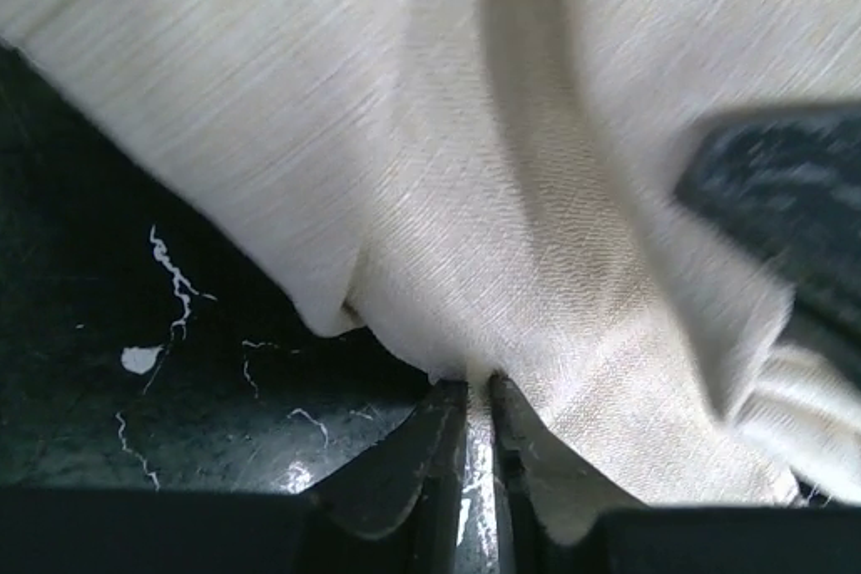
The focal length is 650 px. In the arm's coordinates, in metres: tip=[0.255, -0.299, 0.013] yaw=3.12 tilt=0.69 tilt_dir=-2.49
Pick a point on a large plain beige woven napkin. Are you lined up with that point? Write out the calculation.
Large plain beige woven napkin: pixel (433, 104)
Spot straight below the gripper: (473, 391)
Offset right in the image ≈ -0.011 m
Offset up in the image ≈ 0.065 m
Image right, in the arm's axes = (cos(yaw), sin(yaw)) = (cos(3.12), sin(3.12)) = (-1.000, 0.022)
Image up, in the arm's axes = (-sin(yaw), cos(yaw)) = (-0.022, -1.000)
Move = offset right * image right + offset up * image up = -0.011 * (-1.000, 0.022) + 0.065 * (-0.022, -1.000) = (0.010, -0.065) m
New position = tip + move = (0.255, -0.299) + (0.010, -0.065) = (0.265, -0.364) m
Length of the move = sqrt(0.010^2 + (-0.065)^2) = 0.066 m
Lined up (within 0.02 m)? 0.066 >= 0.02, so no
